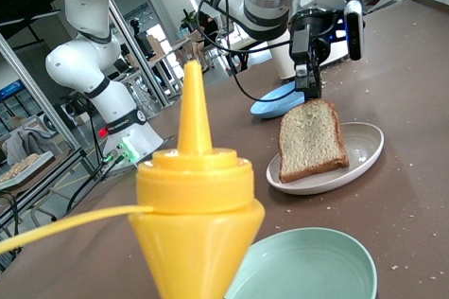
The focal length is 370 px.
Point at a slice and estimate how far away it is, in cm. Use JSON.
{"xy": [311, 144], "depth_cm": 60.4}
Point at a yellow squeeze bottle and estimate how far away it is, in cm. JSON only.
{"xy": [196, 237], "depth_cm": 10.7}
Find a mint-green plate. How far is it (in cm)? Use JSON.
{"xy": [301, 294], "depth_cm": 39.8}
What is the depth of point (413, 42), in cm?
96.1
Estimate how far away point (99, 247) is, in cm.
75.6
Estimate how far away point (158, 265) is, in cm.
11.2
